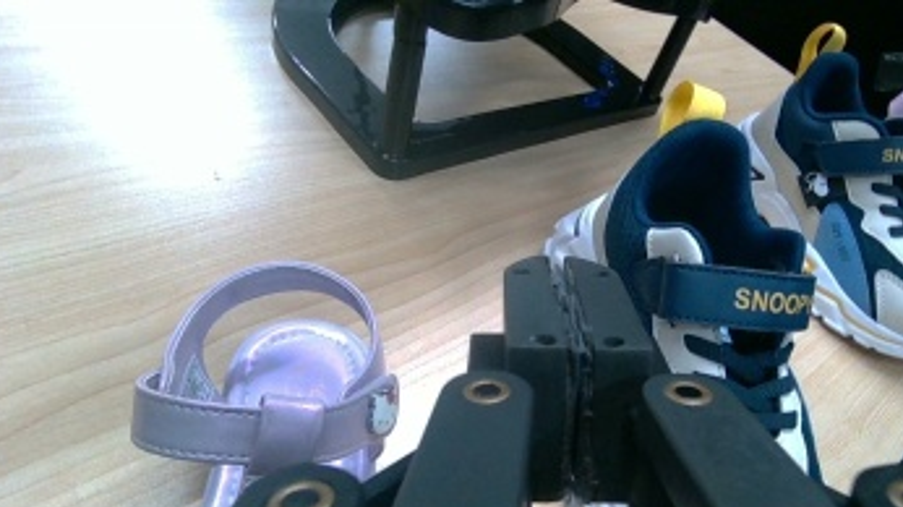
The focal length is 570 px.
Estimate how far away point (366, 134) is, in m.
0.317
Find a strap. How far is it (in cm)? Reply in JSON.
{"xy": [708, 294], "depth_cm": 19.2}
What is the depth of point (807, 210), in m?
0.357
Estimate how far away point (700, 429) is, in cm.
6.8
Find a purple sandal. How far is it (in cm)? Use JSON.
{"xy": [301, 408], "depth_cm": 14.1}
